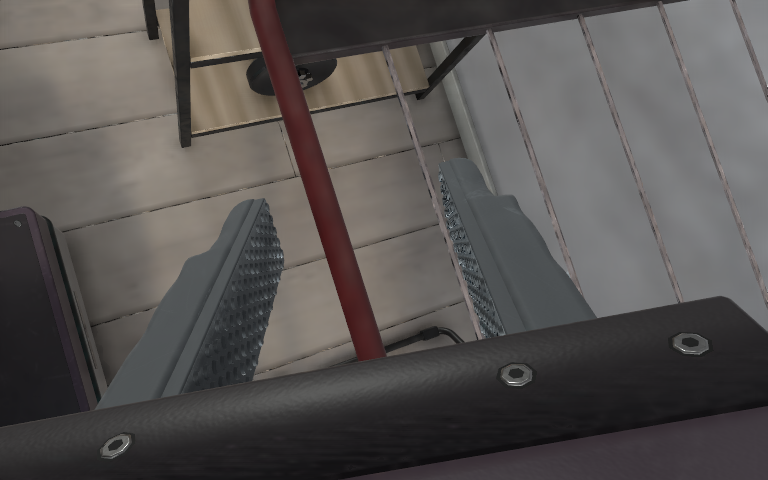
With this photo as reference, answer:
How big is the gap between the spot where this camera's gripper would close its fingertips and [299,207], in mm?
1057

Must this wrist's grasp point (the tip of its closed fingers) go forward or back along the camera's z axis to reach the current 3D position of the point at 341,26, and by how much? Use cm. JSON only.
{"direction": "forward", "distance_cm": 14.0}

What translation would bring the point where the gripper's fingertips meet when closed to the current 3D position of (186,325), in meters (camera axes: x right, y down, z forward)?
(-0.032, 0.026, -0.070)

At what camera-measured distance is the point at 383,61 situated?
1256 mm

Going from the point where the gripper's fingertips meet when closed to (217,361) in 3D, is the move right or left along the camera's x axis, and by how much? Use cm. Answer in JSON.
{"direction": "left", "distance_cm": 2.5}

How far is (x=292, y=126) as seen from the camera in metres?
0.306

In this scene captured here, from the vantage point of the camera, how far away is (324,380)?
7.4 centimetres

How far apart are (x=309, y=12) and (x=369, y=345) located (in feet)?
0.621

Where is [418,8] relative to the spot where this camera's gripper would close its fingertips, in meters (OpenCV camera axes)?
(0.029, -0.132, 0.159)

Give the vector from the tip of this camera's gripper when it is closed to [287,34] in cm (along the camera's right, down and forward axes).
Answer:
(-4.5, -10.6, 12.9)

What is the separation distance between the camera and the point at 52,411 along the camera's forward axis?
81.2 cm

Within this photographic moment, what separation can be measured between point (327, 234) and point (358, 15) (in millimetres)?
132

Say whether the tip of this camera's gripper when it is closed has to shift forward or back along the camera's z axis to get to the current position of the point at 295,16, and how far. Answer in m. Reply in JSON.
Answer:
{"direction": "forward", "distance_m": 0.132}

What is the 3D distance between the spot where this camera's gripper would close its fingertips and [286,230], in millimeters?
1042

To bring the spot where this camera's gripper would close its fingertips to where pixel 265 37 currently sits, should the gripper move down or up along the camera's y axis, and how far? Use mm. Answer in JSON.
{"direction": "up", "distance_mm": 102}

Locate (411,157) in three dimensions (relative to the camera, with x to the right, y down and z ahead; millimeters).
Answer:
(65, -194, 1331)

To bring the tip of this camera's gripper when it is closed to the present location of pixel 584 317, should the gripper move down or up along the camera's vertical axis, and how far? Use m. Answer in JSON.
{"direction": "down", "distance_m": 0.021}

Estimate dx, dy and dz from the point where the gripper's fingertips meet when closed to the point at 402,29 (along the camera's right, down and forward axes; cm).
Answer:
(1.9, -11.7, 15.3)

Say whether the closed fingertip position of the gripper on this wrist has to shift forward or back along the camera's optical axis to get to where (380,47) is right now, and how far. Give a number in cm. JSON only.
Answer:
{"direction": "forward", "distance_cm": 15.2}
